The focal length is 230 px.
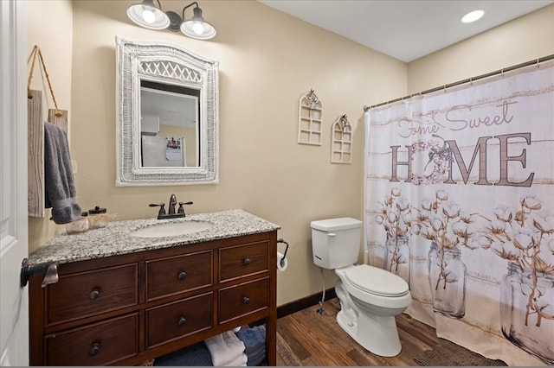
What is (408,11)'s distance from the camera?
1.86 meters

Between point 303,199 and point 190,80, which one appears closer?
point 190,80

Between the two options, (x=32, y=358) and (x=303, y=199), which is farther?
(x=303, y=199)

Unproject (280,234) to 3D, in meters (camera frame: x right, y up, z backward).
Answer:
(0.03, -0.43, -1.92)

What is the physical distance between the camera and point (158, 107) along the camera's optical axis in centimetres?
148

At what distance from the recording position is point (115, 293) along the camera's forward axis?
3.16 ft

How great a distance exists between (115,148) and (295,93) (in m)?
1.40

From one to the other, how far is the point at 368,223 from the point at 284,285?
1062 mm

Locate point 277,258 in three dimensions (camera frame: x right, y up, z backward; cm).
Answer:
(0, -47, -143)

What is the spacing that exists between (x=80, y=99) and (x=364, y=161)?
2.33 metres

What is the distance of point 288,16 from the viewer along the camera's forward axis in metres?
1.92

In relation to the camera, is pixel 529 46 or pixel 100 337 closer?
pixel 100 337

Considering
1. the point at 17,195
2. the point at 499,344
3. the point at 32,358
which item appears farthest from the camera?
the point at 499,344

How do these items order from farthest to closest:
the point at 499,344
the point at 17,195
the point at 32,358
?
the point at 499,344 > the point at 32,358 > the point at 17,195

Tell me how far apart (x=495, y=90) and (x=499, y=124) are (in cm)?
23

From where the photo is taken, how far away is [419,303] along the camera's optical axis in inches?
76.5

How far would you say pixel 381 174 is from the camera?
2.22 metres

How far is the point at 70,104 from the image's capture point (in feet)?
4.13

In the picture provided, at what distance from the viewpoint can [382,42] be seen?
2.30m

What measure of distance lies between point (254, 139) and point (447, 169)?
4.90 ft

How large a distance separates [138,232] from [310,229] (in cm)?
136

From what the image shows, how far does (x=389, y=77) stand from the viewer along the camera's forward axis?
2.59 metres

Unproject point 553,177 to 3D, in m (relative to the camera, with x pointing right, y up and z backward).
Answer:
(1.55, 0.04, -1.28)
